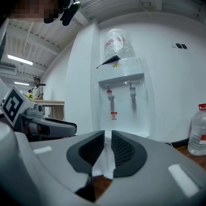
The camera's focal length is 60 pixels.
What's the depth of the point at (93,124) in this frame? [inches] 22.8 inches
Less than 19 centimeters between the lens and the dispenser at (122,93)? nope
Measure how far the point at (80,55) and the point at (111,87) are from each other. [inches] 31.5 inches
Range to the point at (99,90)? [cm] 32.6 centimeters
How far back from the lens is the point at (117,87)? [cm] 30.4 centimeters
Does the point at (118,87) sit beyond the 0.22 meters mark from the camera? yep
